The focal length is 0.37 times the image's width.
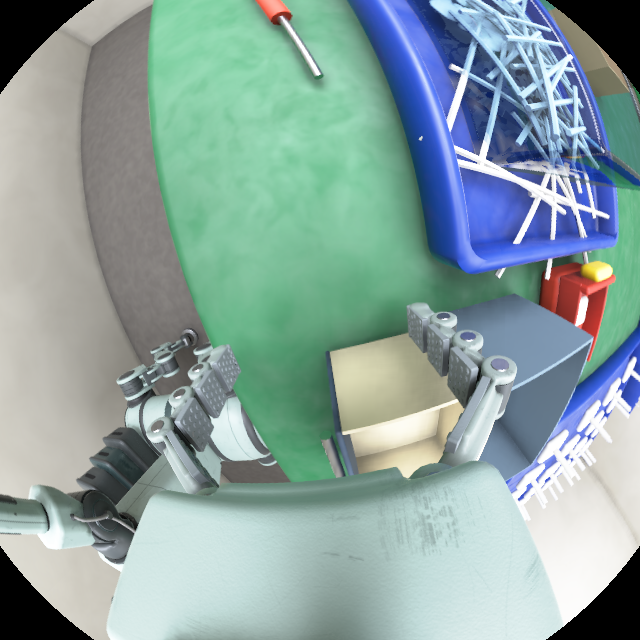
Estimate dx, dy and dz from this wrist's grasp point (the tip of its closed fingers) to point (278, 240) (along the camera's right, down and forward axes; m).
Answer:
(-0.031, -0.074, 0.022)

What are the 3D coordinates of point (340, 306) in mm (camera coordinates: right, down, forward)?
(17, -11, 194)

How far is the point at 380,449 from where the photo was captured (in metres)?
0.262

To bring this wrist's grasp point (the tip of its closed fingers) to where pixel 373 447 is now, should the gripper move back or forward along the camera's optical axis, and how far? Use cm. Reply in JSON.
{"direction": "forward", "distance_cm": 11.0}

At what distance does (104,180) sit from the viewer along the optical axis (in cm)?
69.2

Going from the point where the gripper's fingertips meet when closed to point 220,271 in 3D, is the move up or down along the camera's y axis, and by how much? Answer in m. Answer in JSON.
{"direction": "up", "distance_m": 0.052}

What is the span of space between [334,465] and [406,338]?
127 mm

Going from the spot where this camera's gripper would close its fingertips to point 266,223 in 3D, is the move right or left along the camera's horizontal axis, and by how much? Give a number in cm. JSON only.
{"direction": "left", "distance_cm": 4.0}

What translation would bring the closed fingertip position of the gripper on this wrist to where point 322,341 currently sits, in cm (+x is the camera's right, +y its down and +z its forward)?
(0.3, 0.6, 5.7)

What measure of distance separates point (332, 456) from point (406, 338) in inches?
4.63

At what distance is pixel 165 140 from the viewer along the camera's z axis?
0.128m

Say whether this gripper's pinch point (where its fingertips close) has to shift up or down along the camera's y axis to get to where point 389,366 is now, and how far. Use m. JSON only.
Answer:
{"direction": "down", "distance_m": 0.021}

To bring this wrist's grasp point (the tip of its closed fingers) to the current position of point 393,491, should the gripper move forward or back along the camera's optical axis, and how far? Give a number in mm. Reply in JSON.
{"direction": "back", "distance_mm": 115}

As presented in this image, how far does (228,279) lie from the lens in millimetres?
180

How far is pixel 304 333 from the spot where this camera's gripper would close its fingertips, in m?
0.054

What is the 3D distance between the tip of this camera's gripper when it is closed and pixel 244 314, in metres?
0.079

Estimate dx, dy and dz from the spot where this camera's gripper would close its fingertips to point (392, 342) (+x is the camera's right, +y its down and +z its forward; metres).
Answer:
(0.062, 0.006, 0.044)

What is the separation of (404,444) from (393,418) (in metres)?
0.188

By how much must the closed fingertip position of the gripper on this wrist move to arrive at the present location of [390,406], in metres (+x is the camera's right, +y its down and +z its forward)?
(0.043, 0.038, -0.019)

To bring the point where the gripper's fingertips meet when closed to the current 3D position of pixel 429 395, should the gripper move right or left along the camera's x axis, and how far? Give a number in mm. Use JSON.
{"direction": "right", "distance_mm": 68}
